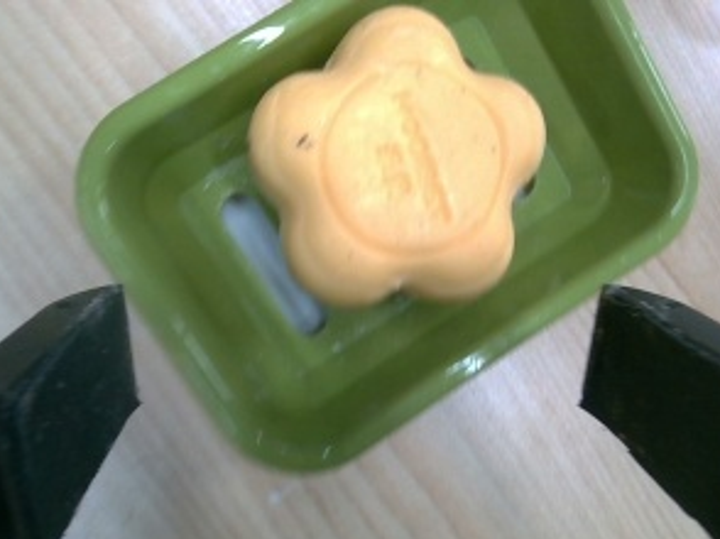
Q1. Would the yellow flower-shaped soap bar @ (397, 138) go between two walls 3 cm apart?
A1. No.

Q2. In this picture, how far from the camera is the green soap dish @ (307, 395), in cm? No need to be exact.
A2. About 14 cm from the camera.

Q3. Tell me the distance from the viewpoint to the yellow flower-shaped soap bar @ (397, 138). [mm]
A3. Close to 98 mm.

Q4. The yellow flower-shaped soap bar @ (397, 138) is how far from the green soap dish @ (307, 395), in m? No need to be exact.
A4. Estimated: 0.07 m.

